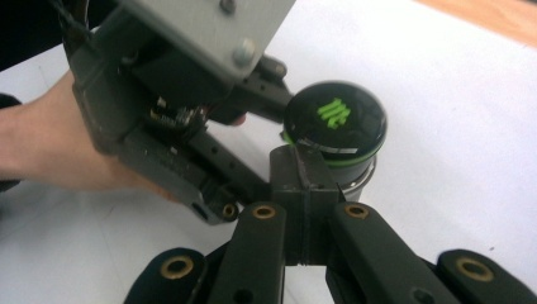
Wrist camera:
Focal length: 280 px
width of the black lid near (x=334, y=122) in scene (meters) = 0.038
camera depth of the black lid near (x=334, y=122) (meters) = 0.105
